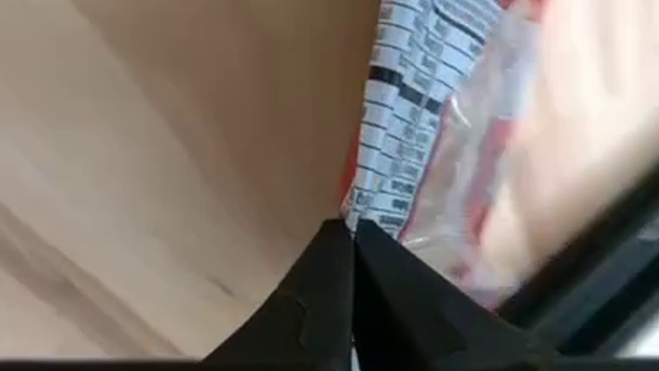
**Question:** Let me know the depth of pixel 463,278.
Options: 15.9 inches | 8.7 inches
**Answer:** 8.7 inches

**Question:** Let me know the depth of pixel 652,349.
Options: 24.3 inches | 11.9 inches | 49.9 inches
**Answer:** 11.9 inches

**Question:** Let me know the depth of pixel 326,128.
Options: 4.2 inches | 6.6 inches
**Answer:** 6.6 inches

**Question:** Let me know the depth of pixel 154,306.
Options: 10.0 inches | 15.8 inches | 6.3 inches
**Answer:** 6.3 inches

